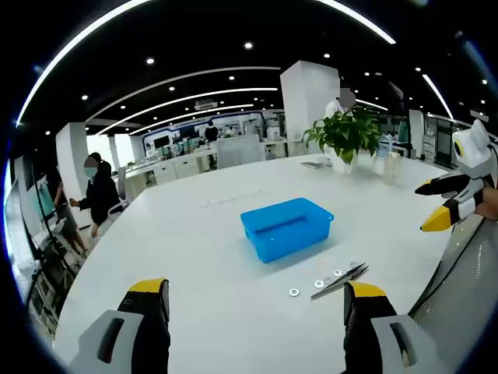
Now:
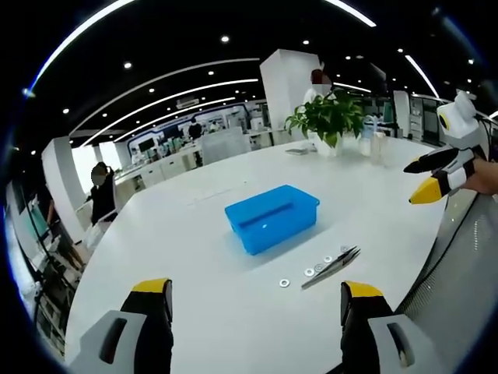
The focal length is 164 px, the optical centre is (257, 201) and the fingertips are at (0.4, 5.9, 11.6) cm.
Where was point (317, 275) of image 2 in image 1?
[326, 287]
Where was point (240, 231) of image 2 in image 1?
[254, 238]
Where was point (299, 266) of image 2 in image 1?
[310, 278]
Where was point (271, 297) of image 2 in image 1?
[280, 305]
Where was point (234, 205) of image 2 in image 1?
[250, 212]
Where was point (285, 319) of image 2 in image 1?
[293, 328]
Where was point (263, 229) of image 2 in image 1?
[276, 238]
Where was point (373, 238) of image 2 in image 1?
[382, 257]
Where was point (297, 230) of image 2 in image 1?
[310, 242]
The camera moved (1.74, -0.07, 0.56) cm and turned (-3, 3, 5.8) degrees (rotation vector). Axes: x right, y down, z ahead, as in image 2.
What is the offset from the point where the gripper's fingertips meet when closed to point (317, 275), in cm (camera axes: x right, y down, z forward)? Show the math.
Match in image 1: (326, 287)
Lens distortion: too large to triangulate
Depth by eye ≈ 22.5 cm
Right of the camera ≈ 9.2 cm
Down from the camera ≈ 11.4 cm
From the fingertips = (right, down, depth) - fingertips = (9.2, 11.4, 22.5) - (0.4, 5.9, 11.6) = (8.8, 5.5, 10.9) cm
Between the fingers? no
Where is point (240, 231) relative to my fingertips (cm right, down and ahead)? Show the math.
Match in image 1: (254, 238)
Lens distortion: small
With the camera's turn undone = (254, 238) rotated by (3, -3, -5.8) degrees = (249, 230)
Shift in x = 249 - 240 = 9 px, too small to triangulate
Depth by eye ≈ 27.6 cm
Right of the camera = (x - centre x) × depth / focal length = (240 - 257) × 27.6 / 164 = -2.9 cm
Down from the camera = (y - centre y) × depth / focal length = (231 - 201) × 27.6 / 164 = 5.0 cm
From the fingertips = (right, down, depth) - fingertips = (-2.9, 5.0, 27.6) - (0.4, 5.9, 11.6) = (-3.3, -0.9, 16.0) cm
Between the fingers? no
